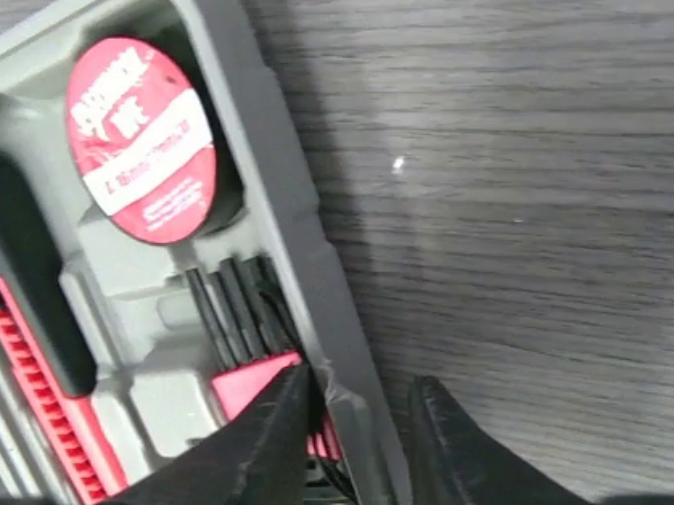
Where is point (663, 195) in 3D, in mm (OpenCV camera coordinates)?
(57, -10, 119)

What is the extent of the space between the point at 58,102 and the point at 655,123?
132 millimetres

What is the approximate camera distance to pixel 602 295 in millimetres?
130

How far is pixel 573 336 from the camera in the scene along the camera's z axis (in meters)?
0.135

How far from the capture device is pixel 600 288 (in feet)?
0.426

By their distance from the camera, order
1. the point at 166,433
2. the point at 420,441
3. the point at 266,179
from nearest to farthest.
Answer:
1. the point at 420,441
2. the point at 266,179
3. the point at 166,433

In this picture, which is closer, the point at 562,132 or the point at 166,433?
the point at 562,132

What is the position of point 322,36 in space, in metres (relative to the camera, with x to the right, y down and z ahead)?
(-0.003, -0.043, 0.142)

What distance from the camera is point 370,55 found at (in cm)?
13.8

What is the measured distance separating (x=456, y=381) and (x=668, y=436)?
45 mm

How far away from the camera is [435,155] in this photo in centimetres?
13.8

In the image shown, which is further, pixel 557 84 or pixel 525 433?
pixel 525 433

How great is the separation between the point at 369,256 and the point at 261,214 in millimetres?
28

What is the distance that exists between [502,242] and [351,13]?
0.053 metres

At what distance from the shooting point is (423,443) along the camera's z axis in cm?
10.7

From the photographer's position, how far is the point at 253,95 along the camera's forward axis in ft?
0.448

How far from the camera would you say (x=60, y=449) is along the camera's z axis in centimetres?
20.5

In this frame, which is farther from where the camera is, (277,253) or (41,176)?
(41,176)

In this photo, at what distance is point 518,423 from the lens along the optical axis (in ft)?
0.485

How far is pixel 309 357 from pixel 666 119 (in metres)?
0.080

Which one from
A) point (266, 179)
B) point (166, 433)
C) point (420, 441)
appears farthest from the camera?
point (166, 433)

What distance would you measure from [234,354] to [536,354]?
6.8 centimetres

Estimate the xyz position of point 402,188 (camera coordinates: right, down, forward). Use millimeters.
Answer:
(14, -13, 144)
